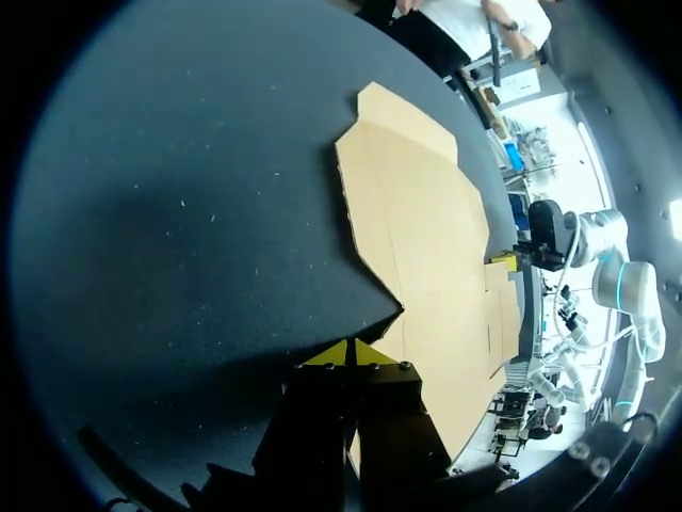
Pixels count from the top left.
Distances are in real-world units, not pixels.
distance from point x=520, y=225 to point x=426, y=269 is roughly 165.5 inches
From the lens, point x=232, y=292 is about 3.1 inches away.
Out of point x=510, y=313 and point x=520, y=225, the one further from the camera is point x=520, y=225.
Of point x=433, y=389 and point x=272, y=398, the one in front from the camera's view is point x=272, y=398.
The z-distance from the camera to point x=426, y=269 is 6.5 inches.
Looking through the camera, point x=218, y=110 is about 3.1 inches away.
